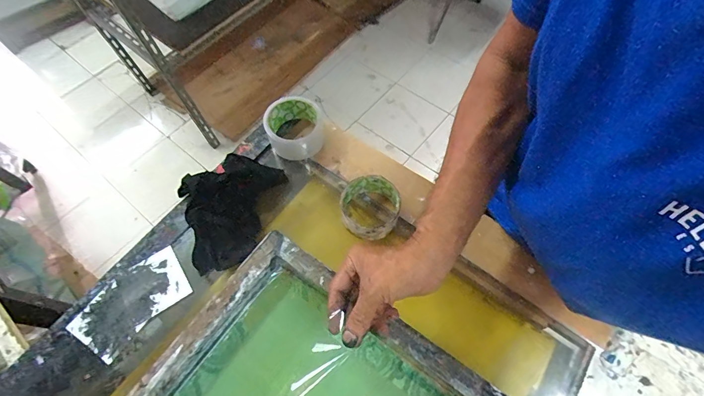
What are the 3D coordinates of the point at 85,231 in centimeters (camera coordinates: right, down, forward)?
(-97.5, 12.1, 132.2)

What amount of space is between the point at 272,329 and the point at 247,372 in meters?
0.056

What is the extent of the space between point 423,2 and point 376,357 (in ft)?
6.856

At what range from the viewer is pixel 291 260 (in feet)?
1.527

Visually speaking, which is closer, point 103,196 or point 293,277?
point 293,277

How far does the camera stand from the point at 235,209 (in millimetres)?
529

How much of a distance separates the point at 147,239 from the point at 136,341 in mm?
135

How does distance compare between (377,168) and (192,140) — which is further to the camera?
(192,140)

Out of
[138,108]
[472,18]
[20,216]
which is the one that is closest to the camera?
[20,216]

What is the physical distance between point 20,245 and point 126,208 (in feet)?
1.139

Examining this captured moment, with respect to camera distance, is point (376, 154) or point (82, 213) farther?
point (82, 213)

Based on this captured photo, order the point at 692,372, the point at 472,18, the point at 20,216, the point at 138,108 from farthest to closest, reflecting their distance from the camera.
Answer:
the point at 472,18, the point at 138,108, the point at 20,216, the point at 692,372

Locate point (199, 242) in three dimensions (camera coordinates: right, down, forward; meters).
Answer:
(-0.213, 0.063, 0.507)

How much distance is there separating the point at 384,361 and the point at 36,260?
120.9 cm

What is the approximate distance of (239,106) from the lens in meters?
1.639

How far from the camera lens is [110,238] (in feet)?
4.411

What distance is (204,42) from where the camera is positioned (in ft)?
3.982

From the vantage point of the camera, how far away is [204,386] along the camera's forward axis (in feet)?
1.405

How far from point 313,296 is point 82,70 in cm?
177.6

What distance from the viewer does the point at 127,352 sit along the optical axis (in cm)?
45.0

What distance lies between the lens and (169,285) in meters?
0.490

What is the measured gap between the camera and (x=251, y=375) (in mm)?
430

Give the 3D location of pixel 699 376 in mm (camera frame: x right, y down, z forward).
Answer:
(411, 212, 428)
